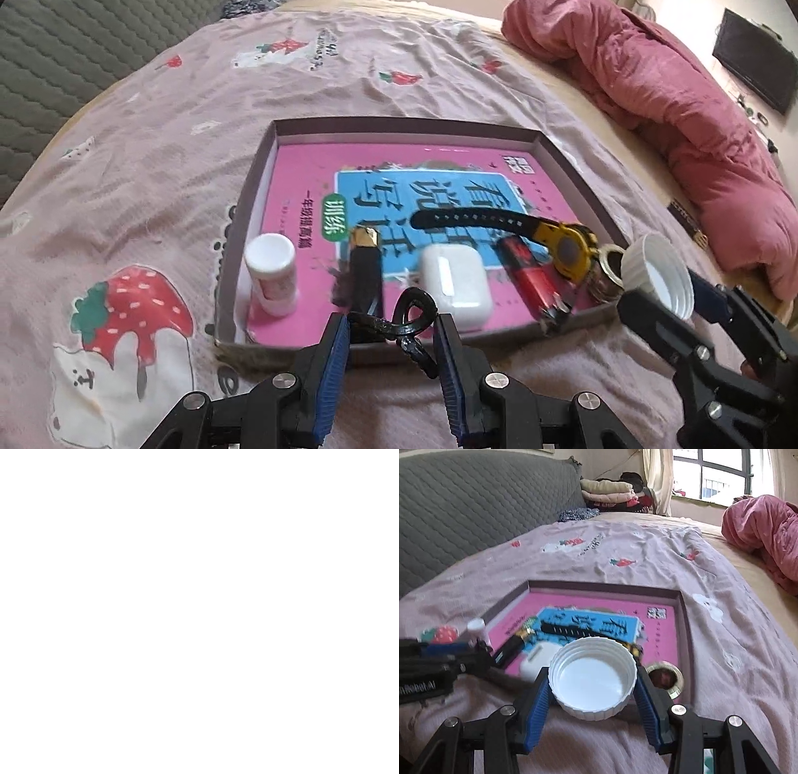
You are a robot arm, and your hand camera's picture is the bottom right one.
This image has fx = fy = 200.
- Say the depth of the spot at (x=575, y=628).
[A] 9.8 inches
[B] 5.6 inches
- [A] 9.8 inches
- Say the depth of the cap at (x=592, y=678).
[A] 4.7 inches
[B] 7.9 inches
- [A] 4.7 inches
- Say the depth of the spot at (x=587, y=651).
[A] 5.2 inches
[B] 3.0 inches
- [A] 5.2 inches
- Say the depth of the spot at (x=698, y=629).
[A] 2.5 inches
[B] 11.2 inches
[C] 5.2 inches
- [B] 11.2 inches
- Say the depth of the spot at (x=619, y=575).
[A] 18.5 inches
[B] 9.3 inches
- [A] 18.5 inches
- Say the depth of the spot at (x=442, y=686).
[A] 1.1 inches
[B] 3.4 inches
[C] 1.6 inches
[D] 2.3 inches
- [B] 3.4 inches
- What distance separates the spot at (x=656, y=682) from the camera?
[A] 1.6 inches
[B] 4.3 inches
[C] 2.6 inches
[D] 7.1 inches
- [D] 7.1 inches
- depth of the spot at (x=649, y=576)
[A] 18.4 inches
[B] 11.8 inches
- [A] 18.4 inches
